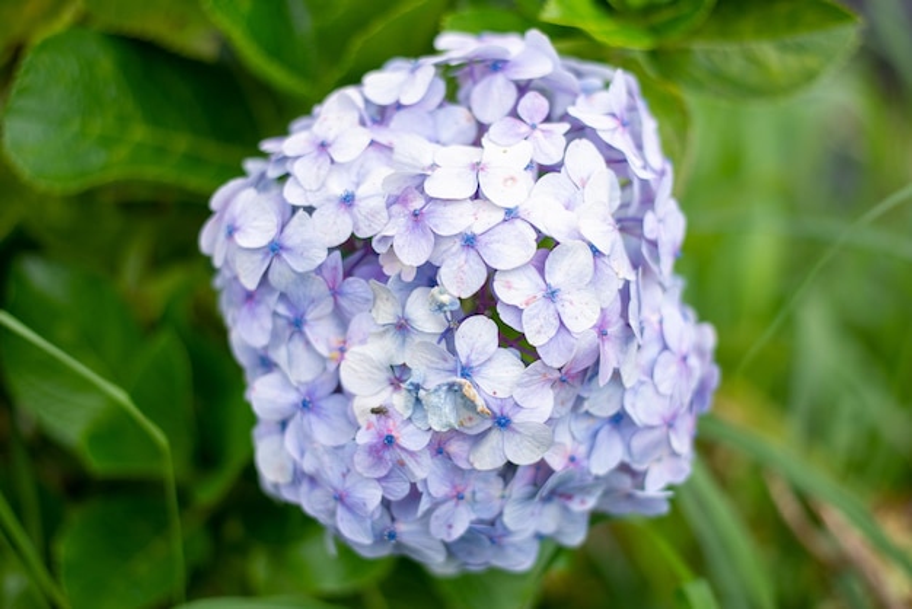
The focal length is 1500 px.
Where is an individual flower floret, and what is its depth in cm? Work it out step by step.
Position in the image: (552, 295)
Endpoints: (519, 328), (592, 255)
Size in pixels = √((592 − 519)² + (328 − 255)²) = 103 px
Actual size ≈ 2.9 cm
Depth = focal length × actual size / size in pixels = 1500 × 2.9 / 103 = 42.2 cm
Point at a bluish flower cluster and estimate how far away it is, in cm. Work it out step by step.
Position in the image: (466, 306)
Endpoints: (445, 35), (484, 564)
Size in pixels = √((484 − 445)² + (564 − 35)²) = 530 px
Actual size ≈ 15.6 cm
Depth = focal length × actual size / size in pixels = 1500 × 15.6 / 530 = 44.2 cm
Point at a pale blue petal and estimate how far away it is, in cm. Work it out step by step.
Position in the image: (507, 245)
Endpoints: (478, 252), (535, 236)
Size in pixels = √((535 − 478)² + (252 − 236)²) = 59 px
Actual size ≈ 1.6 cm
Depth = focal length × actual size / size in pixels = 1500 × 1.6 / 59 = 40.7 cm
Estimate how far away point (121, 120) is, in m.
0.551
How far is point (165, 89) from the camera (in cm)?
57.1
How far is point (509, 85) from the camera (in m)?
0.457
